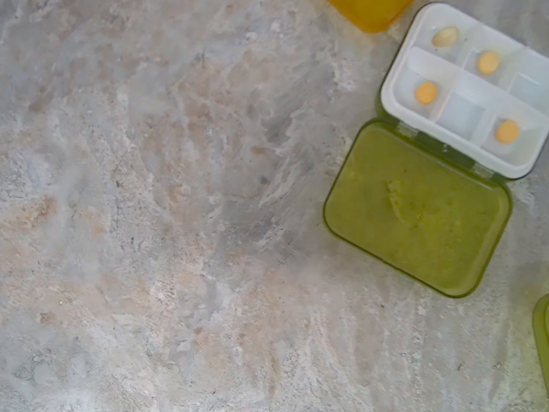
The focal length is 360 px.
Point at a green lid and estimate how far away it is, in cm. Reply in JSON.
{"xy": [408, 207], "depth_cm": 21.8}
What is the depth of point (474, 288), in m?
0.212
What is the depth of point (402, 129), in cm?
21.7
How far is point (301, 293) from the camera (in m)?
0.219
